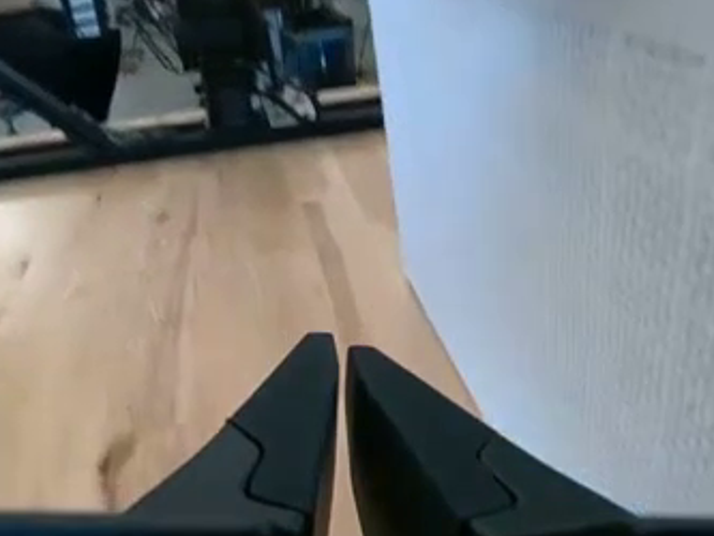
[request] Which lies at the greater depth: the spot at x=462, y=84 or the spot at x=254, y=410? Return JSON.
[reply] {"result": "spot at x=462, y=84"}
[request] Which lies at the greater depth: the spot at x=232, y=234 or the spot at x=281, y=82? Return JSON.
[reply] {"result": "spot at x=281, y=82"}
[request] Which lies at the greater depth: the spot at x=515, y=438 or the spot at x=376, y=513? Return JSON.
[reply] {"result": "spot at x=515, y=438"}
